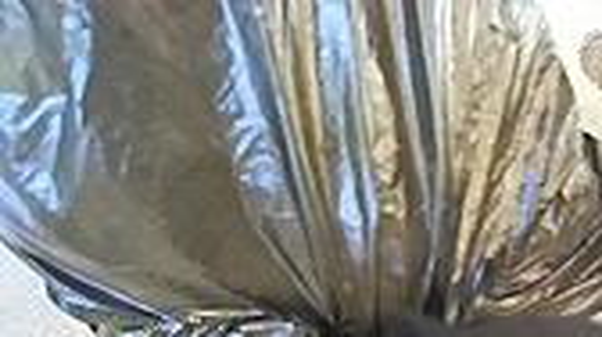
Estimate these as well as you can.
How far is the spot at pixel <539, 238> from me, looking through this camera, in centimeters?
approx. 12.9 centimeters
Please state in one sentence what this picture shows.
The picture shows a close view of a shiny, crinkled plastic or foil-like bag with folds gathered toward the bottom, and part of a pale item at the upper right edge.
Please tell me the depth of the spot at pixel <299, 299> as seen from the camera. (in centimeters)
approx. 13.1 centimeters
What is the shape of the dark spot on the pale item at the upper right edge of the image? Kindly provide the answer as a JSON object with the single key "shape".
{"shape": "round"}
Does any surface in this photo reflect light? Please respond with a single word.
Yes
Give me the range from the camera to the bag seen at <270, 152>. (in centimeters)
approx. 12.5 centimeters
